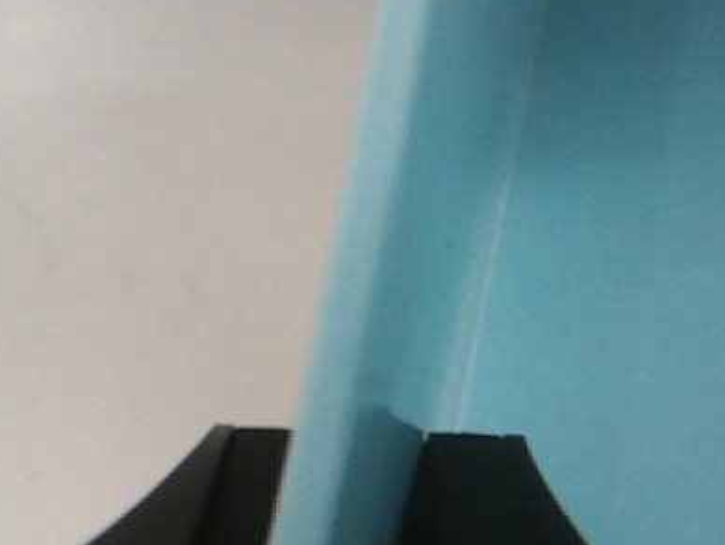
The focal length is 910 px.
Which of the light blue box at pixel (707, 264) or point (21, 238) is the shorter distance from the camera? the light blue box at pixel (707, 264)
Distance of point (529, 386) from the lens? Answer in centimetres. 19 cm
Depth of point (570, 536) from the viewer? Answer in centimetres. 9 cm
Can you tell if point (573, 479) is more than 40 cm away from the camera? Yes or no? no
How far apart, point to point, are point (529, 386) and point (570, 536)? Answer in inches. 4 in
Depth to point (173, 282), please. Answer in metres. 0.24 m
